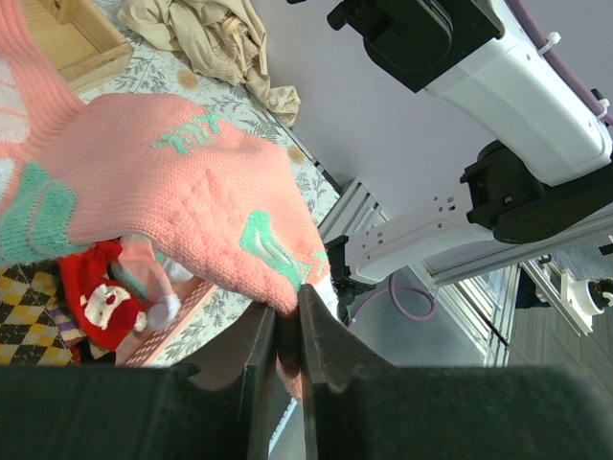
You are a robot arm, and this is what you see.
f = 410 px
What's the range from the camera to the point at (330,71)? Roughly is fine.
79 cm, roughly.

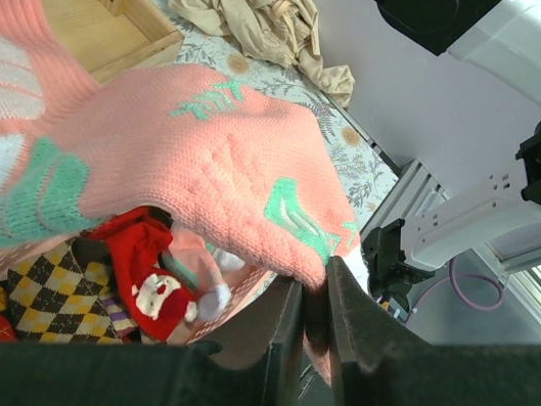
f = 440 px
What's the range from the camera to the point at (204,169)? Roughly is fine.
13 cm, roughly.

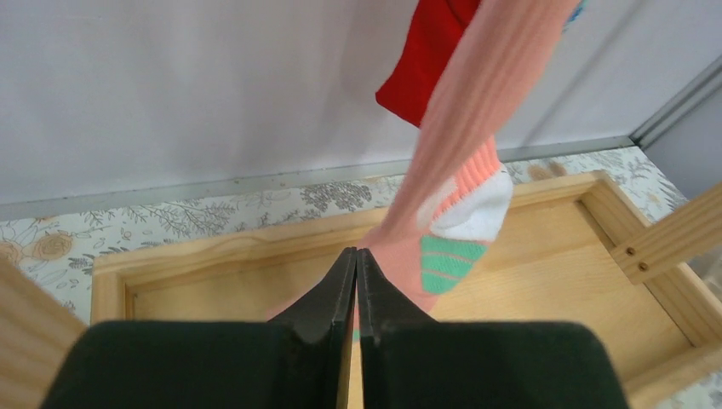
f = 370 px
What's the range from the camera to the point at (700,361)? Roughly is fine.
34 cm, roughly.

